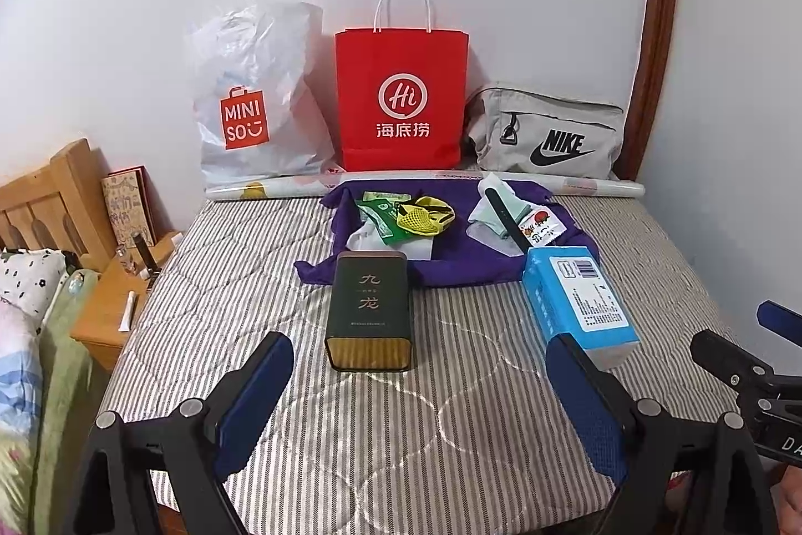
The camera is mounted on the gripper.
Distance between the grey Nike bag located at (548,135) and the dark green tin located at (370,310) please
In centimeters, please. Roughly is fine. 49 centimeters.
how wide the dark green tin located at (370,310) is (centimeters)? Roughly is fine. 8 centimeters.
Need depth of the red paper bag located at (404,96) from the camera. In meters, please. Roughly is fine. 0.56 meters.
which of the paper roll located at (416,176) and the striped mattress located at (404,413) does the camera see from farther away The paper roll.
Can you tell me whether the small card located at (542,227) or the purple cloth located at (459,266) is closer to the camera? The purple cloth.
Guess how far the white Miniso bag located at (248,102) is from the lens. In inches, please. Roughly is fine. 18 inches.
